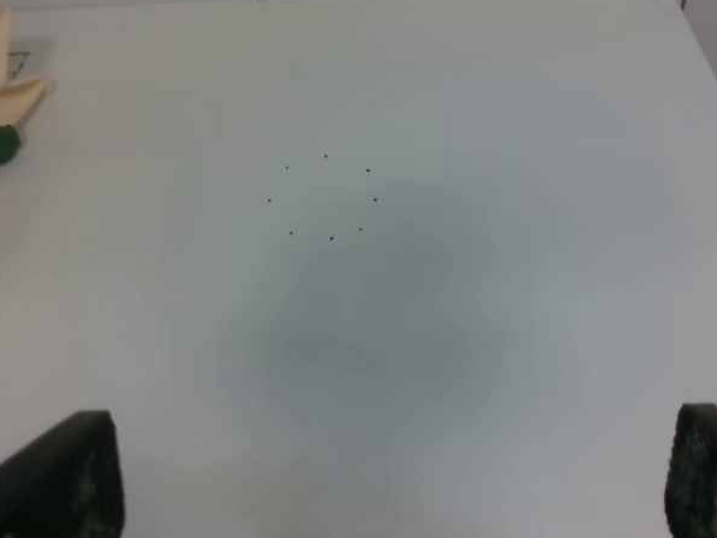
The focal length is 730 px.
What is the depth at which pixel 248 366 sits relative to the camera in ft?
1.367

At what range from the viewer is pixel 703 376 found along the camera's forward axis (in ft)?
1.324

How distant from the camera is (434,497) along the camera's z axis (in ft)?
1.188

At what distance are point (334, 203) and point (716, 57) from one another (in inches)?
17.76

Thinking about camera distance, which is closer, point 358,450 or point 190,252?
point 358,450

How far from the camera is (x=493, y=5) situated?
0.669 m

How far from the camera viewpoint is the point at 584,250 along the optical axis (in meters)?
0.467

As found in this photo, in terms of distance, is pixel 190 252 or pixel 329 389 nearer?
pixel 329 389

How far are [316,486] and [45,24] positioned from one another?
517 millimetres

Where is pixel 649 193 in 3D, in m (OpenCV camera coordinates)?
(0.198, -0.051, 0.500)

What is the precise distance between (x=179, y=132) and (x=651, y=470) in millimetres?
398

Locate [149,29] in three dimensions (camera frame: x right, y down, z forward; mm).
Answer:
(-185, -213, 659)

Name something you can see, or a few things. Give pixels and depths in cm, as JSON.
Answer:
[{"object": "toy sailboat", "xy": [6, 87], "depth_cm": 60.0}]

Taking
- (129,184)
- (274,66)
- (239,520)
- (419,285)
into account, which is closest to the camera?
(239,520)

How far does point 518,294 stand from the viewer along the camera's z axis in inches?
17.53

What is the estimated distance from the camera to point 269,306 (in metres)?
0.445

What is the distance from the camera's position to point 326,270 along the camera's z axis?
464 millimetres

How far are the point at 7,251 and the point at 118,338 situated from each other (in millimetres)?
112
